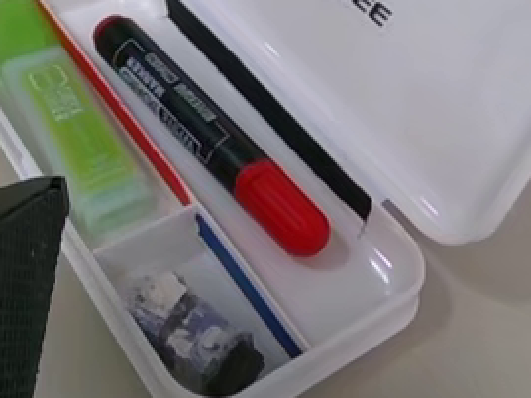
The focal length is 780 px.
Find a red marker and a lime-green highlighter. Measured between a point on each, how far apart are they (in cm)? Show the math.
Red marker: at (179, 103), depth ≈ 26.1 cm
Lime-green highlighter: at (109, 189), depth ≈ 24.2 cm
Gap across the image ≈ 3.3 cm
Depth gap = 26.1 - 24.2 = 1.9 cm
Straight-line distance = sqrt(gap across the image^2 + depth gap^2) = sqrt(3.3^2 + 1.9^2) = 3.8 cm
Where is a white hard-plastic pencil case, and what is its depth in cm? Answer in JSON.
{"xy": [405, 50], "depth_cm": 23.3}
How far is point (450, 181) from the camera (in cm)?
22.7
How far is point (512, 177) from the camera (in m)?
0.21
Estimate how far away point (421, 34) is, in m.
0.23
